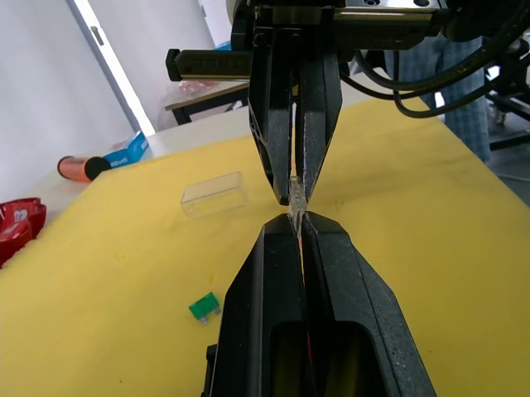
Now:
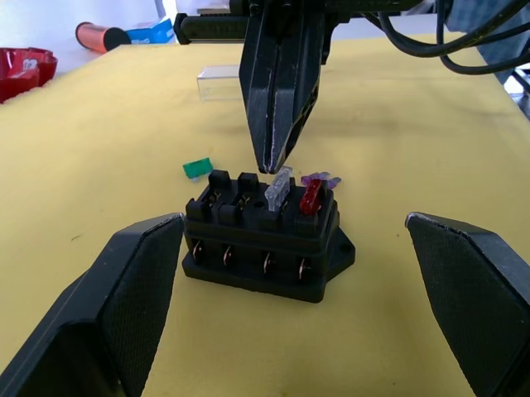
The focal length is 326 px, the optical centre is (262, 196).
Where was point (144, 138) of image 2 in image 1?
[144, 279]
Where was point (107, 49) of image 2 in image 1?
[89, 178]
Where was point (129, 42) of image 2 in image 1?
[109, 167]
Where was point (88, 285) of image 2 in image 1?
on the gripper
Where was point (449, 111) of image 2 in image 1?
[419, 176]
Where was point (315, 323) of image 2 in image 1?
out of view
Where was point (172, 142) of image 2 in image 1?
[172, 278]
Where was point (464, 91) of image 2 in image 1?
[427, 150]
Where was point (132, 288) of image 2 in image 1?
on the gripper
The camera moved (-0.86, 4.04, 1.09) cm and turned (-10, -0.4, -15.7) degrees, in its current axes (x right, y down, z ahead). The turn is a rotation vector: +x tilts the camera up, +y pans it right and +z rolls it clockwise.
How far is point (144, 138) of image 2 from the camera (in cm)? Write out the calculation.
Same point in image 1: (144, 279)
Lens distortion: small
Without the rotation = (144, 279) rotated by (10, 0.4, 15.7) degrees = (139, 187)
Shift in y = 187 - 138 = 49 px
Pixels from centre = 187 - 196 = -9 px
Depth = (focal length * move down - pixels from centre * move ahead) / shift = (326 * 4.04 - (-9) * 1.09) / 49 = (1317.04 - (-9.81)) / 49 = 1326.85 / 49 = 27.1 cm
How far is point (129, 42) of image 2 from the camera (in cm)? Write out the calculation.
Same point in image 1: (109, 167)
Lens distortion: small
Without the rotation = (109, 167) rotated by (10, 0.4, 15.7) degrees = (127, 67)
Shift in y = 67 - 42 = 25 px
Pixels from centre = 67 - 196 = -129 px
Depth = (focal length * move down - pixels from centre * move ahead) / shift = (326 * 4.04 - (-129) * 1.09) / 25 = (1317.04 - (-140.61)) / 25 = 1457.65 / 25 = 58.3 cm
